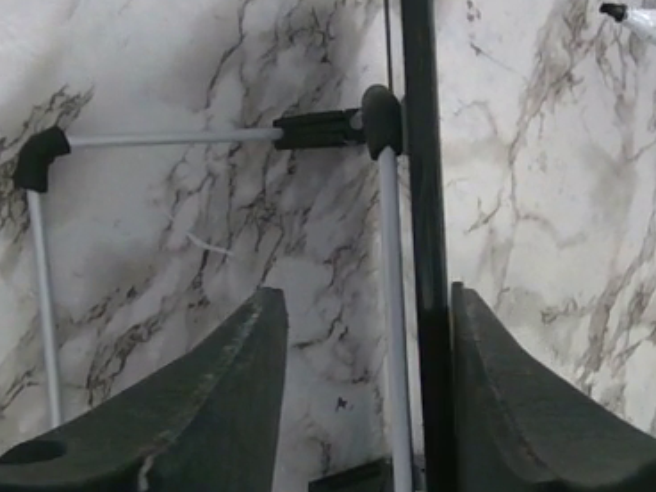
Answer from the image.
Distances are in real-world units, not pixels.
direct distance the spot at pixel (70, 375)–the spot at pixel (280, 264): 0.094 m
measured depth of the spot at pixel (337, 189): 0.352 m
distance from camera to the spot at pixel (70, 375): 0.293 m
